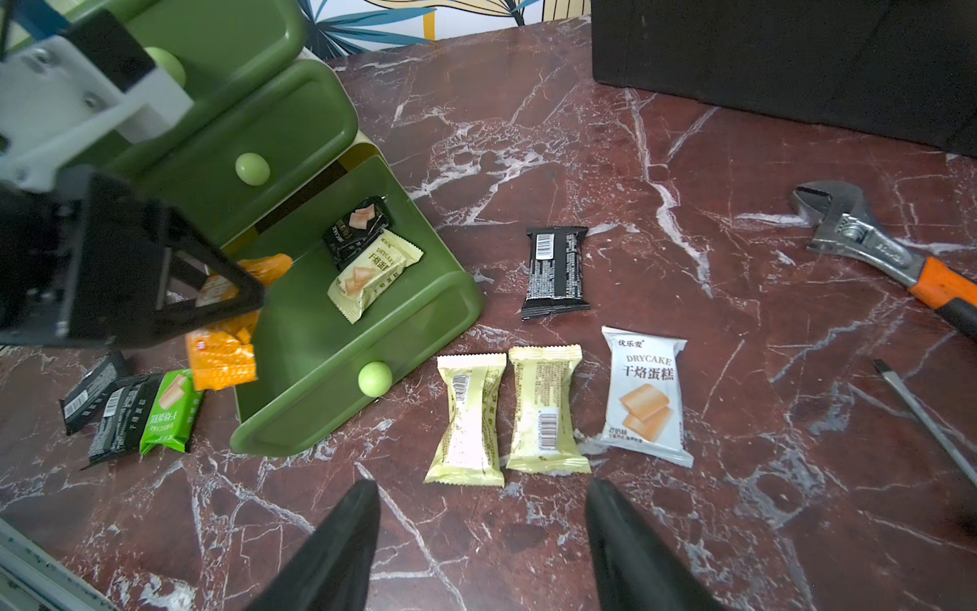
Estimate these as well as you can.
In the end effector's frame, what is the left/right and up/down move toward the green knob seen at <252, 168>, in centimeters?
18.8 cm left and 5.3 cm up

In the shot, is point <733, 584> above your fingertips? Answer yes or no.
no

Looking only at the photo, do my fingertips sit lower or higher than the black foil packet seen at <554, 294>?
lower

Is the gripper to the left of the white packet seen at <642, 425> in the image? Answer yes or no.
yes

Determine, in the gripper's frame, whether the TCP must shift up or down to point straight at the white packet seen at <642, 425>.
down

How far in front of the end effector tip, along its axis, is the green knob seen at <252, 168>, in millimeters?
231 mm

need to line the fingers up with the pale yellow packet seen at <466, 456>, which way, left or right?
left

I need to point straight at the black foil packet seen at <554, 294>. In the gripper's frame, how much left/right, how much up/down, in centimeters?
5.7 cm right and 2.9 cm down

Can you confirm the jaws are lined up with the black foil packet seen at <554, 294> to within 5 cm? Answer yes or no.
no

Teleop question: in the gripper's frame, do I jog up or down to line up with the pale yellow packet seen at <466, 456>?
down

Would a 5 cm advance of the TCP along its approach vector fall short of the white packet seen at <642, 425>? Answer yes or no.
yes

